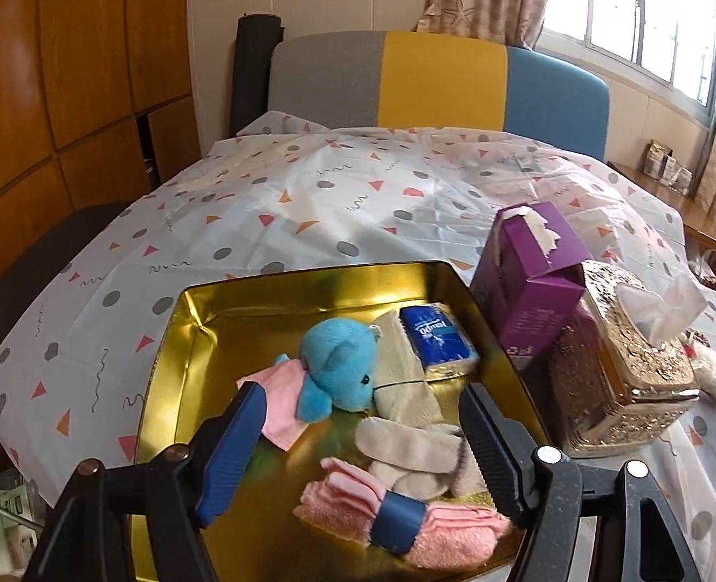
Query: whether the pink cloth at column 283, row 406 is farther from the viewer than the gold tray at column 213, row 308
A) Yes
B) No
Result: B)
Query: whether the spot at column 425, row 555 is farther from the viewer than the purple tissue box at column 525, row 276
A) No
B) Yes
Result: A)
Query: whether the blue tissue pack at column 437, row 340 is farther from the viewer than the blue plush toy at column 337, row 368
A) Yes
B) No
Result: A)
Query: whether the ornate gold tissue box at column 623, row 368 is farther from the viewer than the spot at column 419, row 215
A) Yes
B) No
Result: B)
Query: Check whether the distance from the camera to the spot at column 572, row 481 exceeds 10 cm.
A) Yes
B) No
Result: B)
